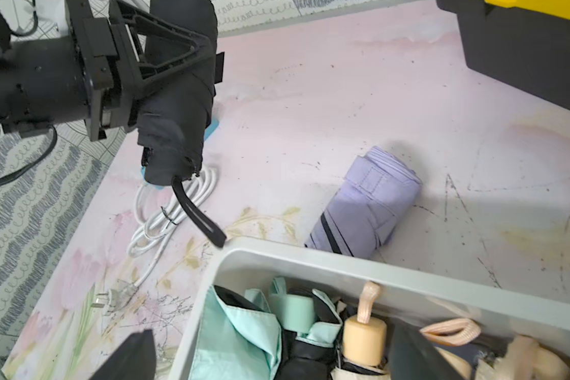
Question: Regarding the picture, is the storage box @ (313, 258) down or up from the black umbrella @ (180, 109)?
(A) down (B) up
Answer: (A)

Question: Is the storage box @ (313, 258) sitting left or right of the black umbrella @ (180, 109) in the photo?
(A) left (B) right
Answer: (B)

